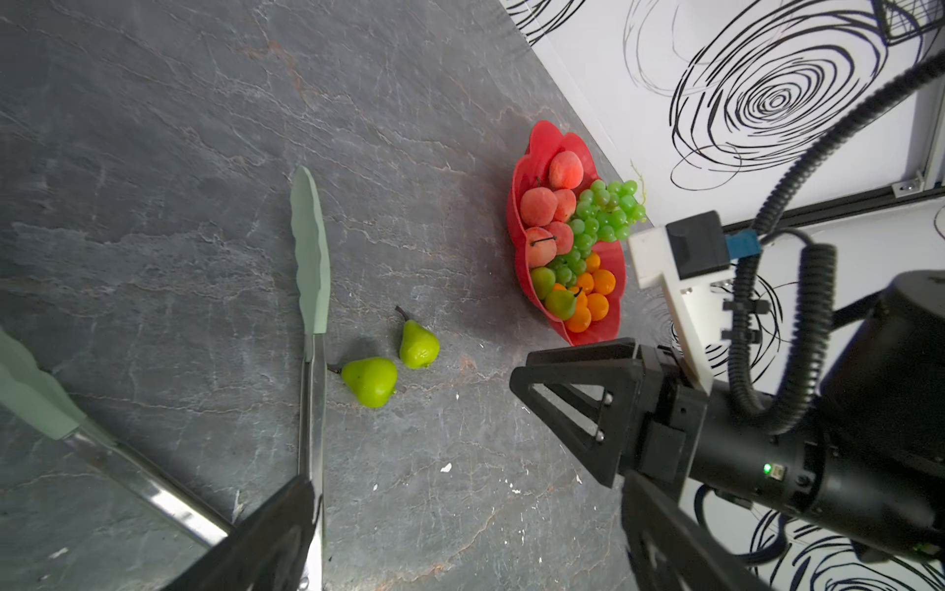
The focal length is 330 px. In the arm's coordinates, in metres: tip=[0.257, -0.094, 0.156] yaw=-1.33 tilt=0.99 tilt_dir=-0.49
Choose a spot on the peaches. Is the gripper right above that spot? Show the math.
Peaches: at (537, 206)
Going straight down, the gripper lands at: (305, 432)
Offset right in the image ≈ 0.220 m
Offset up in the image ≈ 0.196 m
Image right, in the arm's axes = (cos(yaw), sin(yaw)) = (cos(-1.33), sin(-1.33)) = (0.238, -0.971)
Image up, in the arm's axes = (-sin(yaw), cos(yaw)) = (0.971, 0.238)
Move = offset right * image right + offset up * image up = 0.220 * (0.238, -0.971) + 0.196 * (0.971, 0.238) = (0.243, -0.167) m
Target = tip + move = (0.257, -0.094) + (0.243, -0.167) = (0.500, -0.261) m
Length of the move = sqrt(0.243^2 + (-0.167)^2) = 0.295 m
Lined up (within 0.02 m)? 0.295 >= 0.02, so no
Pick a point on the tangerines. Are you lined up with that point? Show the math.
Tangerines: at (595, 307)
Going straight down, the gripper lands at: (305, 432)
Offset right in the image ≈ 0.326 m
Offset up in the image ≈ 0.102 m
Image right, in the arm's axes = (cos(yaw), sin(yaw)) = (cos(-1.33), sin(-1.33)) = (0.238, -0.971)
Image up, in the arm's axes = (-sin(yaw), cos(yaw)) = (0.971, 0.238)
Move = offset right * image right + offset up * image up = 0.326 * (0.238, -0.971) + 0.102 * (0.971, 0.238) = (0.177, -0.292) m
Target = tip + move = (0.257, -0.094) + (0.177, -0.292) = (0.434, -0.386) m
Length of the move = sqrt(0.177^2 + (-0.292)^2) = 0.341 m
Lined up (within 0.02 m)? 0.341 >= 0.02, so no
